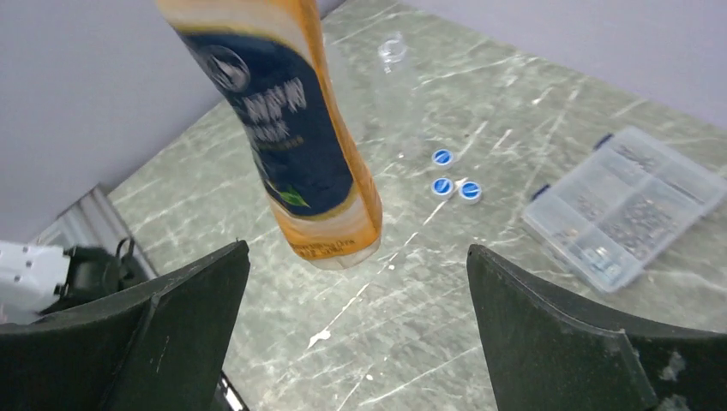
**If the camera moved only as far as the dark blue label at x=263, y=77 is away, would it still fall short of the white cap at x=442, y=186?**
yes

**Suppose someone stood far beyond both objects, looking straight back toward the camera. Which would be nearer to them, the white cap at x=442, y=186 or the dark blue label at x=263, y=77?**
the white cap

